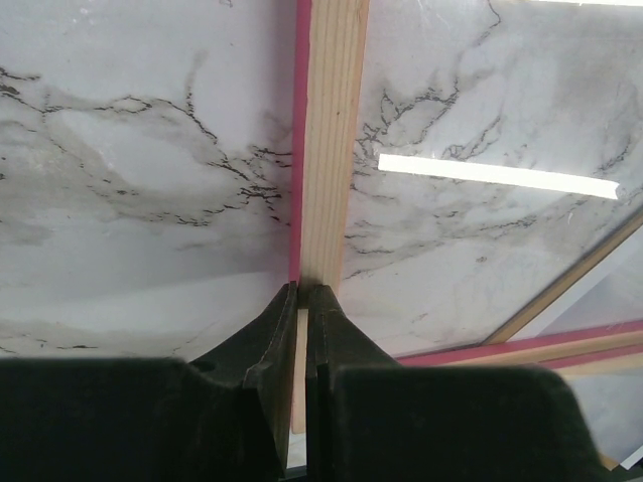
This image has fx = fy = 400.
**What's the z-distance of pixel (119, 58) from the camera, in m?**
Pixel (119, 58) sits about 0.114 m away.

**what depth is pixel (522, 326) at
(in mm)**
Around 226 mm.

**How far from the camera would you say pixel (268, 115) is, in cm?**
Maybe 13.3 cm.

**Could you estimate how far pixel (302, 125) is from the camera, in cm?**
About 12.6 cm.

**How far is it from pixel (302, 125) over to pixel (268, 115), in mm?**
Straight line: 15 mm.

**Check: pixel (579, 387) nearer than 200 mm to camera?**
No

